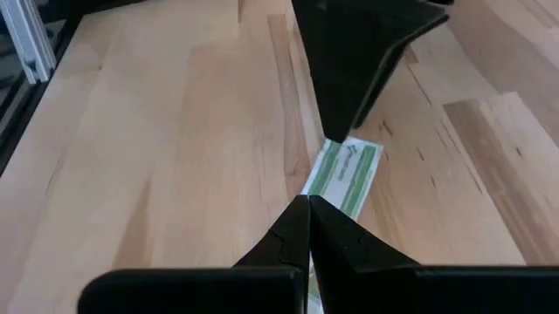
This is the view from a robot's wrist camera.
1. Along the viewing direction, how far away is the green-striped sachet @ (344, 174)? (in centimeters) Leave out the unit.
16.4
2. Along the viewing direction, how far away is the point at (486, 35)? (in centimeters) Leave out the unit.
20.5
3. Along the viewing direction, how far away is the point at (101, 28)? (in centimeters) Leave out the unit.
30.5
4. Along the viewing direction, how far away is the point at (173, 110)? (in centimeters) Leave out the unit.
21.8
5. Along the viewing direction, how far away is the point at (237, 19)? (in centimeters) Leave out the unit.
27.0
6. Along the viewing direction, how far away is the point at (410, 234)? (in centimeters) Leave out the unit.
14.2
